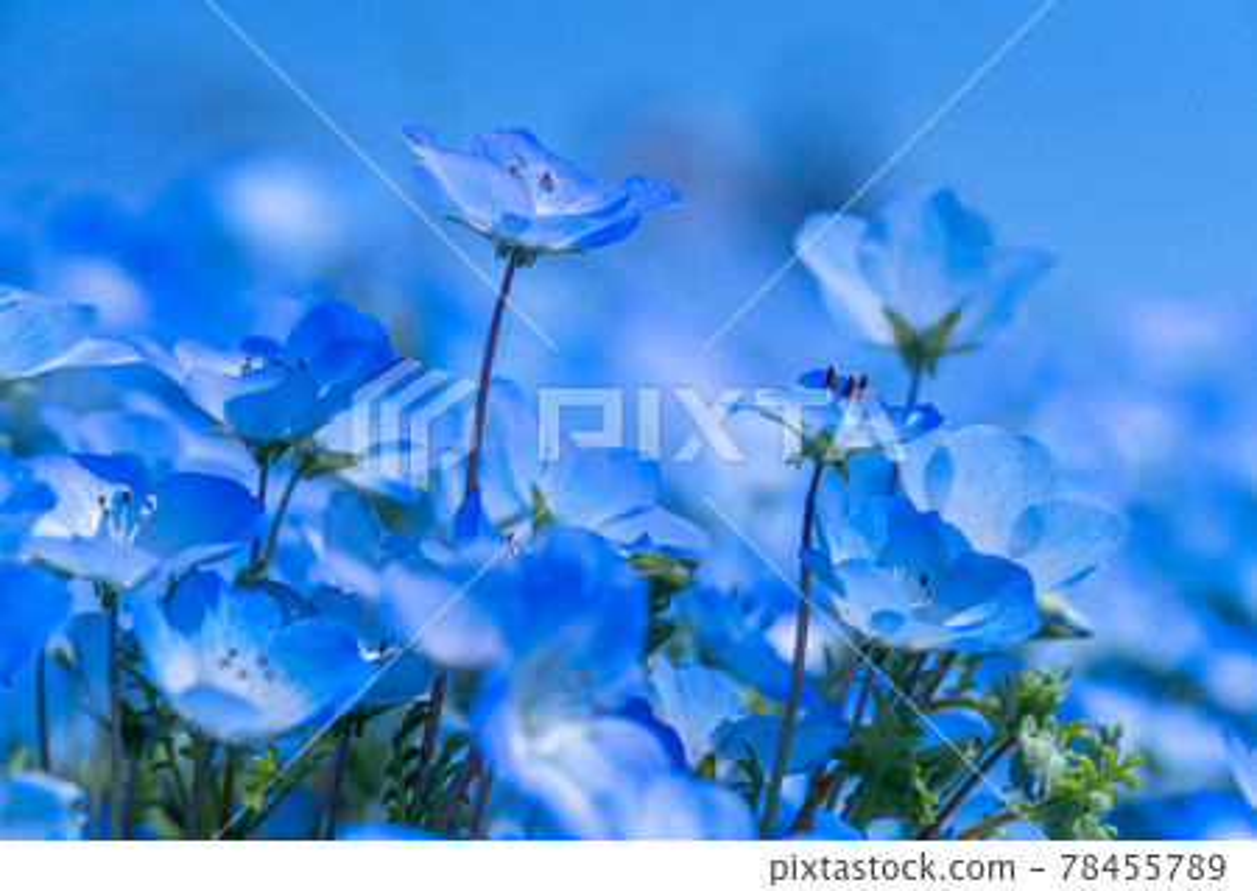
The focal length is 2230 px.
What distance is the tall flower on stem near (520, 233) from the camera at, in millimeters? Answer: 265 millimeters.
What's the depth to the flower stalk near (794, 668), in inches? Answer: 9.5 inches.
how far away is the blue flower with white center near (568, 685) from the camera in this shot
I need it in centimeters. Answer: 21.1 centimeters.
